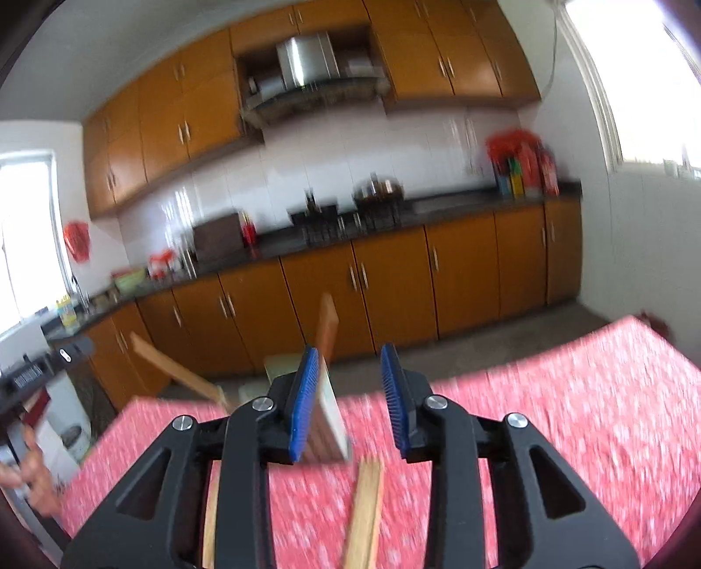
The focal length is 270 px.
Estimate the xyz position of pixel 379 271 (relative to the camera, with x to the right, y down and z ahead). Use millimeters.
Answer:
(148, -68, 1365)

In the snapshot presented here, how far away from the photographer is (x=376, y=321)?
145.8 cm

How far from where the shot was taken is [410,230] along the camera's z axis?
1.30m

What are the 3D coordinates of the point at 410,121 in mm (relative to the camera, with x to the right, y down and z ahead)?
(424, -1148, 1617)

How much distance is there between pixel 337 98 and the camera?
1400mm

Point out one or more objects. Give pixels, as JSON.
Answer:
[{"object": "green holder", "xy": [281, 372]}]

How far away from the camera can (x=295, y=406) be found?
0.259ft

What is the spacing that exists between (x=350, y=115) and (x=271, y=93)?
2.063 feet

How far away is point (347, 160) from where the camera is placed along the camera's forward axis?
1.71 meters

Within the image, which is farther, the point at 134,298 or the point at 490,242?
the point at 134,298

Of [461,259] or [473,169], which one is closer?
[461,259]

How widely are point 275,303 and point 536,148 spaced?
1.94 metres

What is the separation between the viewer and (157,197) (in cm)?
176.0

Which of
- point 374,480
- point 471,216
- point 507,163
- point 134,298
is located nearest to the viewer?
point 374,480

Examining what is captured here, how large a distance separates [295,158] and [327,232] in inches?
27.27

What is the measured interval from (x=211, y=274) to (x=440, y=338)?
137.6 centimetres

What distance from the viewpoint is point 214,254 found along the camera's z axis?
5.974 feet

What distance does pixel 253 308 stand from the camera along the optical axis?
142.4cm
